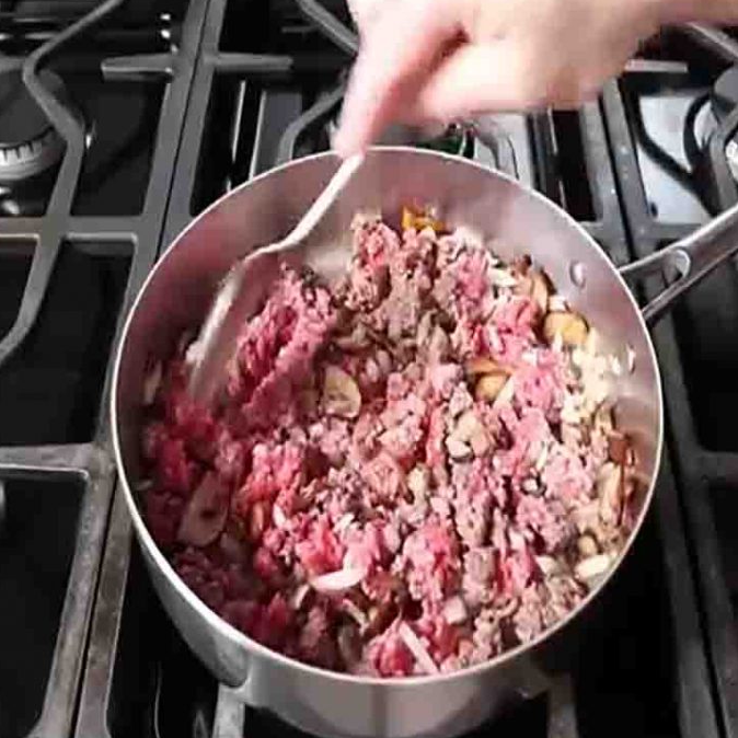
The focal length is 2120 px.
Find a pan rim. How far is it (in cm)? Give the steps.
Pixel: (293, 661)
Edge pixels: (140, 537), (652, 339)
Size in the image = sqrt((652 - 140)^2 + (537 - 339)^2) = 549 px
True size: about 20.2 cm
Depth = focal length * true size / size in the image = 2120 * 20.2 / 549 = 78.0 cm
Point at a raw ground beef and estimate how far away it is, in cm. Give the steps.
Pixel: (395, 461)
Edge pixels: (157, 539), (607, 391)
Size in the image = sqrt((607 - 157)^2 + (539 - 391)^2) = 474 px
True size: about 19.7 cm
Depth = focal length * true size / size in the image = 2120 * 19.7 / 474 = 88.1 cm
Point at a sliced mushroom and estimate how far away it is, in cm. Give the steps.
Pixel: (204, 514)
Edge pixels: (195, 546), (216, 474)
Size in the image = sqrt((216 - 195)^2 + (546 - 474)^2) = 75 px
True size: about 3.1 cm
Depth = focal length * true size / size in the image = 2120 * 3.1 / 75 = 87.6 cm
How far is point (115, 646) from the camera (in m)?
0.821
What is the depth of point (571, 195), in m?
1.021
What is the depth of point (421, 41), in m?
0.772
